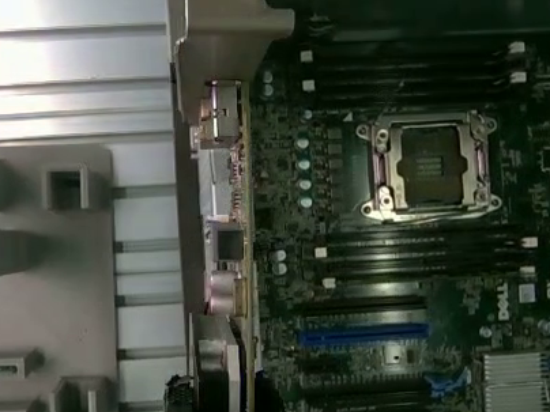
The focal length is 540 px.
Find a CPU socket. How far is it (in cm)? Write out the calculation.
Position in the image: (432, 176)
Opposite edges: (372, 169), (488, 163)
Span in the image = sqrt((488 - 372)^2 + (169 - 163)^2) = 116 px
Real span: about 8.3 cm
Distance from the camera = focal length * real span / span in the image = 540 * 8.3 / 116 = 38.6 cm
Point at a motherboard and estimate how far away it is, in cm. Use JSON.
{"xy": [440, 201], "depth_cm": 37.9}
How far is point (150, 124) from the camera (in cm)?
39.6
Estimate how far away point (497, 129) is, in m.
0.382
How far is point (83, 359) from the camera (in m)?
0.390
